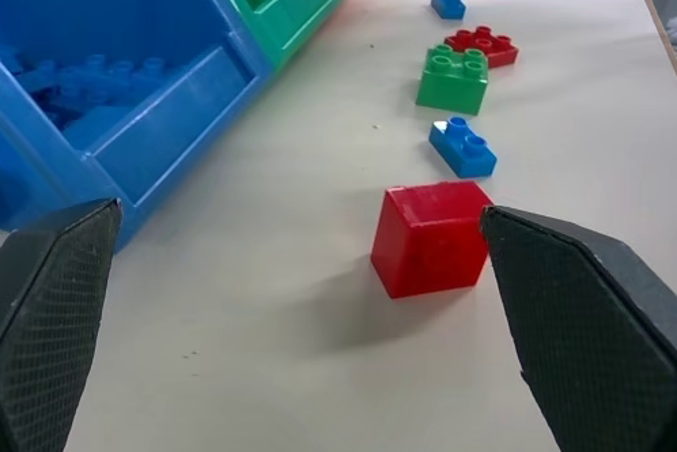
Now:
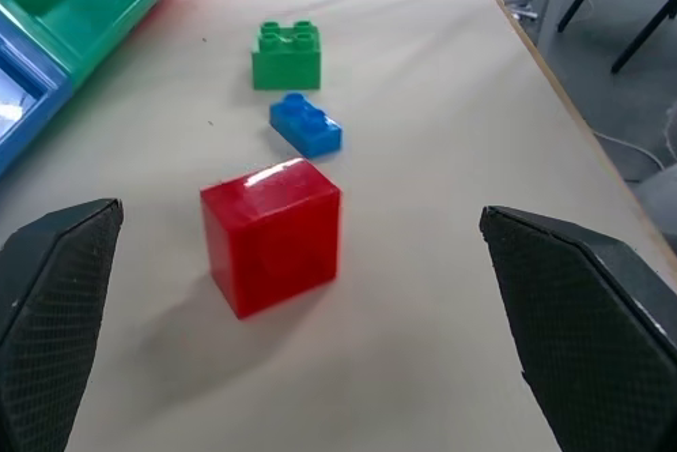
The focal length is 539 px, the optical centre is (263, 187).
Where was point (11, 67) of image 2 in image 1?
[234, 52]
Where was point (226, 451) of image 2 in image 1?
[374, 394]
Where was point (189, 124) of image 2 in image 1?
[356, 124]
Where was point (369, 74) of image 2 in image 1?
[526, 109]
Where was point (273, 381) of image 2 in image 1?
[415, 354]
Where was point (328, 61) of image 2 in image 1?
[490, 90]
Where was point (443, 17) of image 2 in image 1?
[609, 65]
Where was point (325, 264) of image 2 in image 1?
[470, 273]
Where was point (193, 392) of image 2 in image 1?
[350, 345]
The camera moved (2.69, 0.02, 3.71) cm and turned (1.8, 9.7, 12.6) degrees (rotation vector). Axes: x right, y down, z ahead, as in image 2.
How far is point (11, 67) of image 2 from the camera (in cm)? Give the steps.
Same point in image 1: (234, 52)
Lens distortion: small
Corrected for the turn = (234, 52) rotated by (-1.8, -9.7, -12.6) degrees = (114, 86)
Shift in x = 114 - 11 = 103 px
Pixels from centre = 114 - 263 = -149 px
Depth = (focal length * move right - pixels from centre * move ahead) / shift = (539 * 2.69 - (-149) * 3.71) / 103 = (1449.91 - (-552.79)) / 103 = 2002.7 / 103 = 19.4 cm
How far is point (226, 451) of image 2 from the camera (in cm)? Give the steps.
Same point in image 1: (374, 394)
Lens distortion: small
Corrected for the turn = (374, 394) rotated by (-1.8, -9.7, -12.6) degrees = (326, 389)
Shift in x = 326 - 226 = 100 px
Pixels from centre = 326 - 263 = 63 px
Depth = (focal length * move right - pixels from centre * move ahead) / shift = (539 * 2.69 - 63 * 3.71) / 100 = (1449.91 - 233.73) / 100 = 1216.18 / 100 = 12.2 cm
